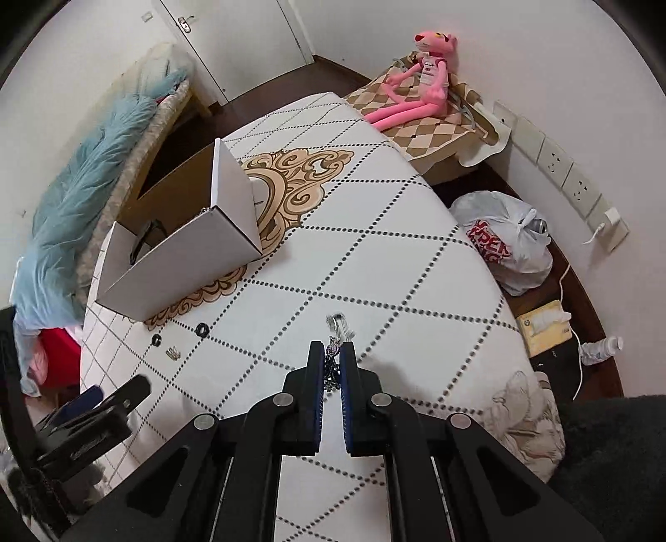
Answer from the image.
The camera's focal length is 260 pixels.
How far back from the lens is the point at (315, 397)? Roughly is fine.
It's 3 inches away.
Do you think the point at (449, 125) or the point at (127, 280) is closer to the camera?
The nearer one is the point at (127, 280).
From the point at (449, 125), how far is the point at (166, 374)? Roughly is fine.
31 inches or so.
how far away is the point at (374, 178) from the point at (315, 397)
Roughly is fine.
Somewhere around 8 inches.
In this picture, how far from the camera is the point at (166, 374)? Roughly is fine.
I'd estimate 8 inches.
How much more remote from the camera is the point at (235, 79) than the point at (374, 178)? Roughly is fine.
Around 56 inches, I think.
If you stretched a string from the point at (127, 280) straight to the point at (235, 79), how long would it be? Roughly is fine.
approx 95 inches
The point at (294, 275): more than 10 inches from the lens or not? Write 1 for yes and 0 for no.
0
